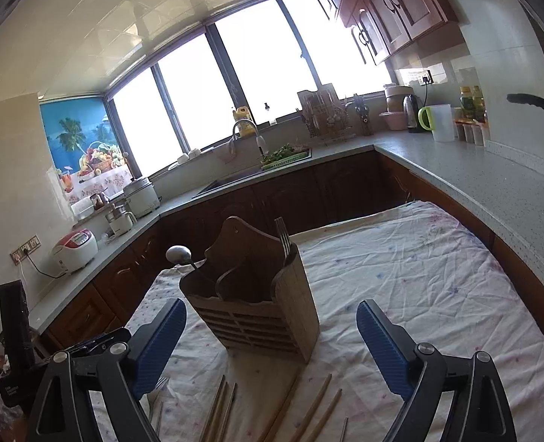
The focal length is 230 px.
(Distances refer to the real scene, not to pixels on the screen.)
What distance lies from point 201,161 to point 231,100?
598 mm

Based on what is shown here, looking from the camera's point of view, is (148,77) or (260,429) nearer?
(260,429)

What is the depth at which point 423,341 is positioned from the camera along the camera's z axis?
0.207 metres

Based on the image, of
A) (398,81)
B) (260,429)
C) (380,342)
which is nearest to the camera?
(380,342)

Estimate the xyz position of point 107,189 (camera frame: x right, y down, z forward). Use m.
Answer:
(-1.529, -0.321, 1.755)

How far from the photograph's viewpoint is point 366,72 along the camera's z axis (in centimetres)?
148.6

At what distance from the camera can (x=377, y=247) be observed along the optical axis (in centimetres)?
41.5

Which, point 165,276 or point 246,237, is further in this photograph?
point 165,276

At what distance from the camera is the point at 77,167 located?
4.741 feet

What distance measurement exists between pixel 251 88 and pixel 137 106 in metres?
1.220

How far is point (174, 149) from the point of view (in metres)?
2.046

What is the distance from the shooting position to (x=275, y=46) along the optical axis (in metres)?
1.538

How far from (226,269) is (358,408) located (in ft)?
0.791

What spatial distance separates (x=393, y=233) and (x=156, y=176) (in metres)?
2.141

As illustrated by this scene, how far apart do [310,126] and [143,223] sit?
131.1 cm

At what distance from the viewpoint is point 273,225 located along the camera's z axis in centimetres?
138.3

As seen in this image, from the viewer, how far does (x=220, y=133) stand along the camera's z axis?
1.941 meters

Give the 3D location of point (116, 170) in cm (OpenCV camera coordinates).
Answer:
(-154.5, -52.6, 190.2)

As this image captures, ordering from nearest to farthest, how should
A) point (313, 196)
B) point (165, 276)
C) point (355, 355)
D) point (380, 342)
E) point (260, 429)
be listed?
point (380, 342) → point (260, 429) → point (355, 355) → point (165, 276) → point (313, 196)

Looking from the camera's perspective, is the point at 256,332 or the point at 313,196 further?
the point at 313,196

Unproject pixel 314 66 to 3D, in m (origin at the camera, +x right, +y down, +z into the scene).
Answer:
(0.338, -1.251, 1.557)

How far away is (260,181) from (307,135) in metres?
0.614

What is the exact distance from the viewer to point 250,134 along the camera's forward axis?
1.673 m
